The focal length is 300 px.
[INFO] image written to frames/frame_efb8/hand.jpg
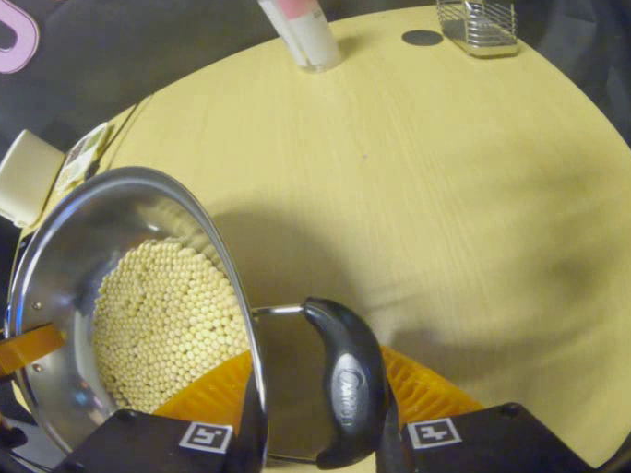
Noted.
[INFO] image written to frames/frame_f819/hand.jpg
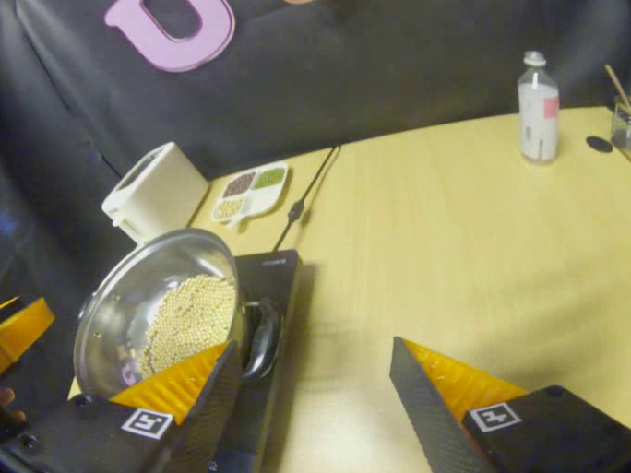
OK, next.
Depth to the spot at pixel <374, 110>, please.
53.0 cm.
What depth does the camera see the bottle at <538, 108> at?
28.5 cm.
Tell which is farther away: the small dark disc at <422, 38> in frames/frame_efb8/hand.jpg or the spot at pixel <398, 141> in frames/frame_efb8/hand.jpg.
The small dark disc at <422, 38> in frames/frame_efb8/hand.jpg.
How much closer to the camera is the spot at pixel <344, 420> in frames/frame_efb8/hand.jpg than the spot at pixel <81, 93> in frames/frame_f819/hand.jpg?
40.5 cm.
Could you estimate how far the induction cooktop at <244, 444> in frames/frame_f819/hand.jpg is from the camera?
20.3 cm.
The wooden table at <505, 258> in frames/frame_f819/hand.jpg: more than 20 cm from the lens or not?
Yes.
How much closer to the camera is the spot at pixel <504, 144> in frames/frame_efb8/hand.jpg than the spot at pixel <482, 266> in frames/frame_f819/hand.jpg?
9.5 cm.
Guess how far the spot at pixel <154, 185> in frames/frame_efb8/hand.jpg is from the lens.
16.2 cm.
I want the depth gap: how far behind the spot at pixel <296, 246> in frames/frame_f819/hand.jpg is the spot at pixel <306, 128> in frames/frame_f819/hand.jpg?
13.5 cm.
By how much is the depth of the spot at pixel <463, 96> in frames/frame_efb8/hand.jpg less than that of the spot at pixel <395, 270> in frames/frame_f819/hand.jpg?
11.0 cm.
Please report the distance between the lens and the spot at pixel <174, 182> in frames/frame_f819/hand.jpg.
56.8 cm.
